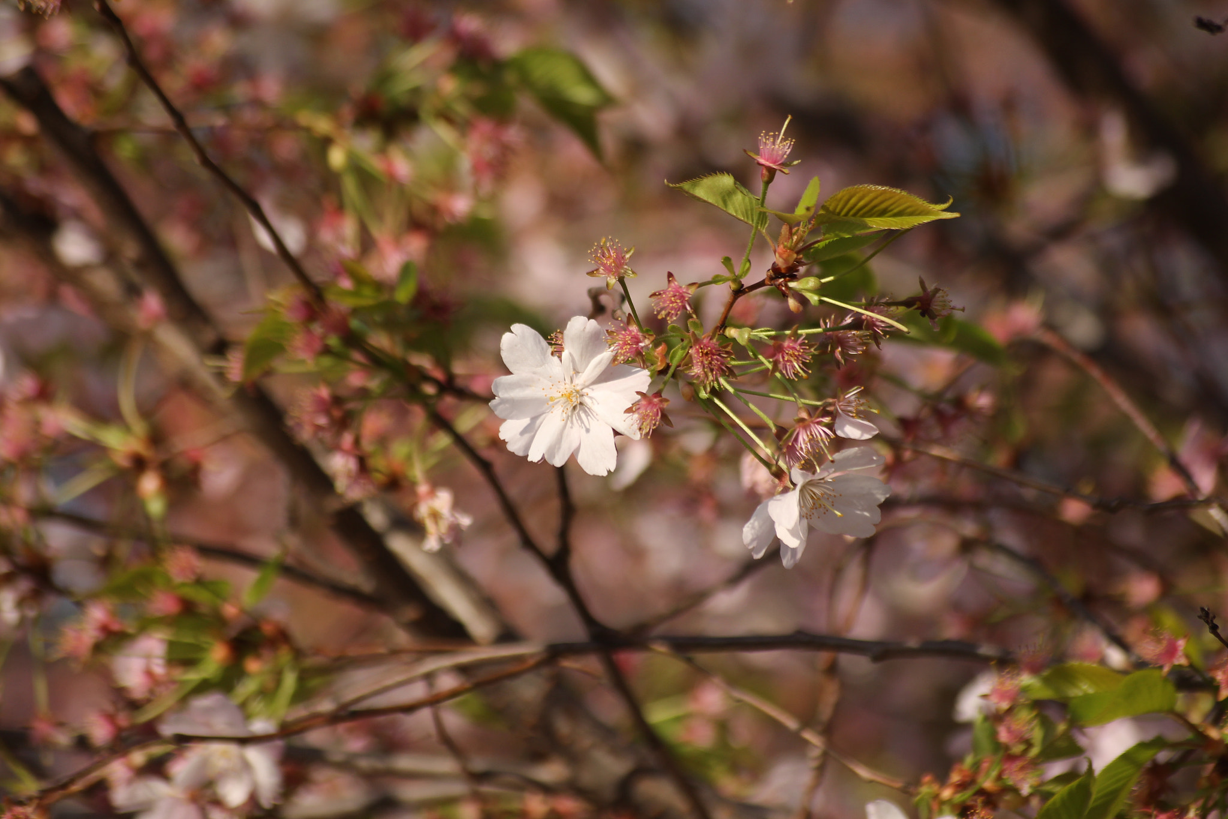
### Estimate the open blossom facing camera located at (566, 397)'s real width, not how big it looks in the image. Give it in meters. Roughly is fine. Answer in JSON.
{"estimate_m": 0.04}

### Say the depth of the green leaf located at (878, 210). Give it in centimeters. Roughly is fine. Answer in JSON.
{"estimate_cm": 23}

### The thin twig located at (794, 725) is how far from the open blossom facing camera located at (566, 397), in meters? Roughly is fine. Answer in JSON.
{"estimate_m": 0.12}

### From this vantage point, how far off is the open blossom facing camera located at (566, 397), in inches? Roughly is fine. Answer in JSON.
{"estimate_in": 10}

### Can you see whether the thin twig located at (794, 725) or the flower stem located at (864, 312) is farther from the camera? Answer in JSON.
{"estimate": "thin twig"}

